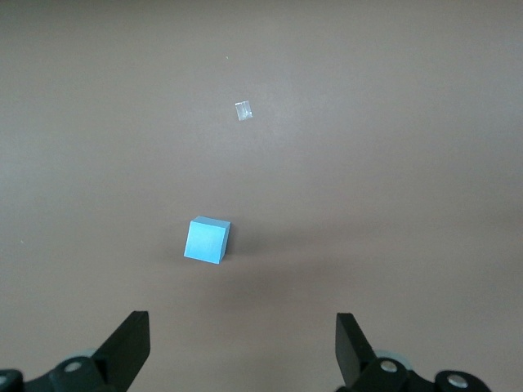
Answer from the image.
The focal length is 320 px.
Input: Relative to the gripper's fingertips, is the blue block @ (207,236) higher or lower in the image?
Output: higher
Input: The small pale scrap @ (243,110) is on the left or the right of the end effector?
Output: left
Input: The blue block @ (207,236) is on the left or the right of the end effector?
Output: left
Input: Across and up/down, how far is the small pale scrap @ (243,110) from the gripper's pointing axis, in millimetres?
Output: 25 mm to the left, 181 mm up
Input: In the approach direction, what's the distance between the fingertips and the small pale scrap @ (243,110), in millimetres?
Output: 396 mm
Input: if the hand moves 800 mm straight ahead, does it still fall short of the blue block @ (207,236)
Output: no
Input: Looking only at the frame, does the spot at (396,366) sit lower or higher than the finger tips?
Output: lower
